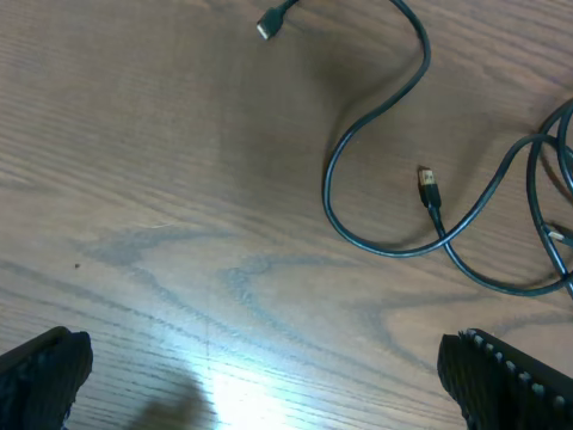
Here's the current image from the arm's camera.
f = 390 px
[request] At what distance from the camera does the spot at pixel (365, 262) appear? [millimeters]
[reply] 321 mm
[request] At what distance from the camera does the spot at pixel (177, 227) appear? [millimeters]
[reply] 311 mm
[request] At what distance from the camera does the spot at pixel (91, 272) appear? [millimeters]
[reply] 302 mm
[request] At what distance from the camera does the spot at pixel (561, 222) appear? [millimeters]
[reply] 337 mm
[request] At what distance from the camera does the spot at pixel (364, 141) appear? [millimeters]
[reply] 331 mm
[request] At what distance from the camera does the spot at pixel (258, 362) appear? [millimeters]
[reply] 307 mm
